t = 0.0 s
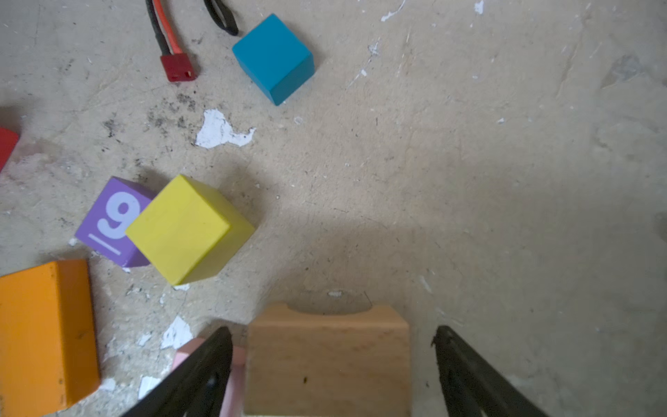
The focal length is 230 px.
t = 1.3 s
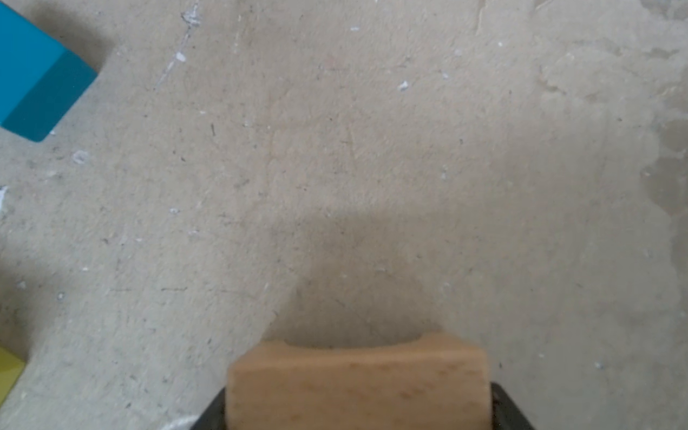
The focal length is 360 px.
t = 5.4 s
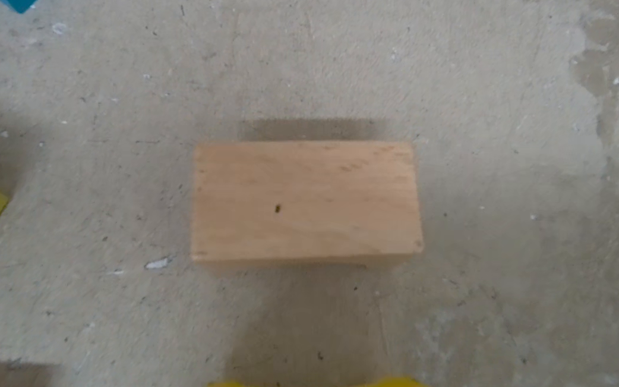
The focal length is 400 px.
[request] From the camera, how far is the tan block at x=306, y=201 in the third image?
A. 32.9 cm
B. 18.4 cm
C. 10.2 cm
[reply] C.
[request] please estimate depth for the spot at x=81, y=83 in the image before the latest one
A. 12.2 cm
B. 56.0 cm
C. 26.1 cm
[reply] A.
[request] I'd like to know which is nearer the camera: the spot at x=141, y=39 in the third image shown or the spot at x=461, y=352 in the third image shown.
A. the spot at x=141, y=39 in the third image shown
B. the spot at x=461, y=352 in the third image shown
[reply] B.
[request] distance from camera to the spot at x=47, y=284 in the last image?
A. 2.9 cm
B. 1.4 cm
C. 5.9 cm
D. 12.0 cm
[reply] D.
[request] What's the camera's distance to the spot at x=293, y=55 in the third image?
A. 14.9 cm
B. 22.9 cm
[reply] A.
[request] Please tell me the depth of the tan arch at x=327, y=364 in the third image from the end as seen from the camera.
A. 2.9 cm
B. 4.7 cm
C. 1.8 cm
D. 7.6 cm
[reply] D.
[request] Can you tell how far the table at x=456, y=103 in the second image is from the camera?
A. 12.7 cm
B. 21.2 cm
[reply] A.
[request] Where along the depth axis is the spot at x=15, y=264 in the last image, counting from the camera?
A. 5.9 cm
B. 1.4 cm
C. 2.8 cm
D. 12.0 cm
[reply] D.
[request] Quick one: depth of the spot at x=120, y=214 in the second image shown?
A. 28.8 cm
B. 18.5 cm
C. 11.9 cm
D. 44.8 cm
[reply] C.
